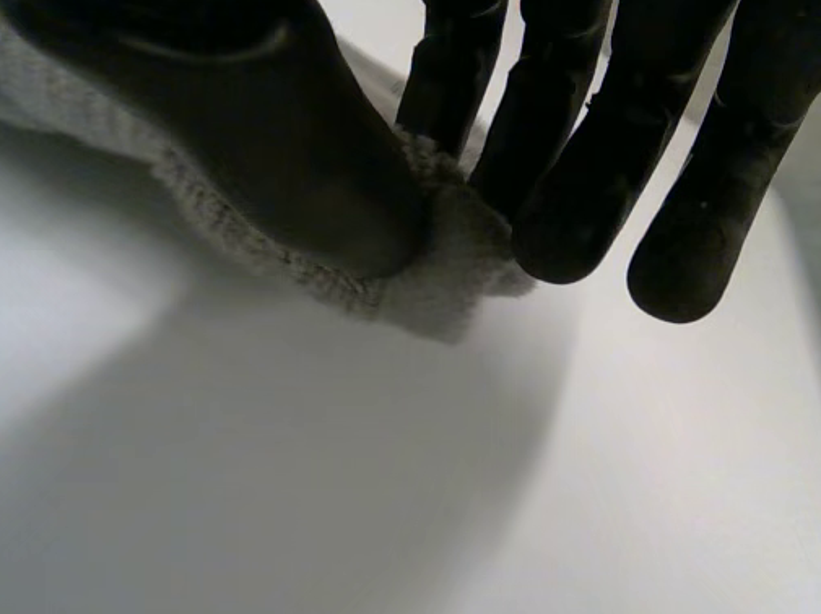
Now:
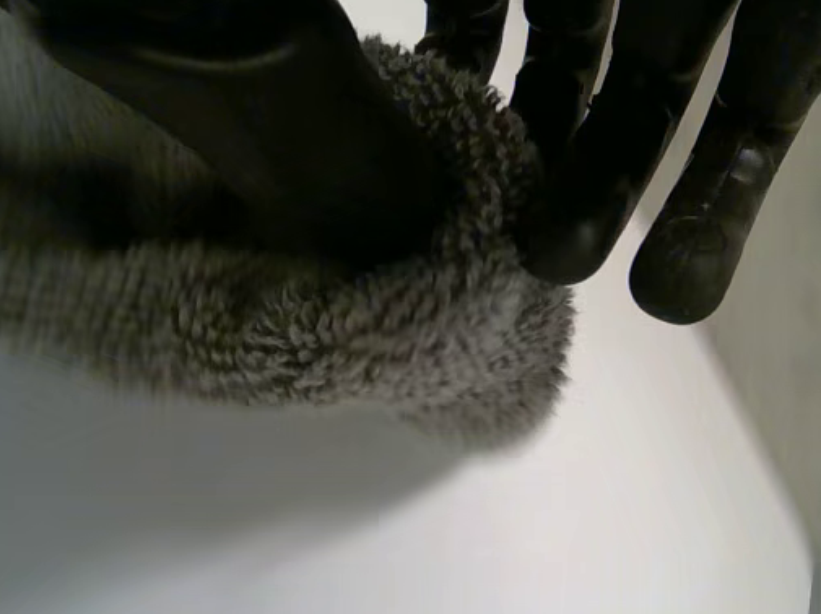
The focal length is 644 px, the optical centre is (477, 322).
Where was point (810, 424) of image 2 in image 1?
out of view
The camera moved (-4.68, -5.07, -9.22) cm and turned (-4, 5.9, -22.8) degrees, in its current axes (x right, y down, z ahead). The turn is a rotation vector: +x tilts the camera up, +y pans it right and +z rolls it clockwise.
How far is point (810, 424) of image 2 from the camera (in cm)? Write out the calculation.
Same point in image 1: out of view, so can't triangulate
Depth: about 61.7 cm
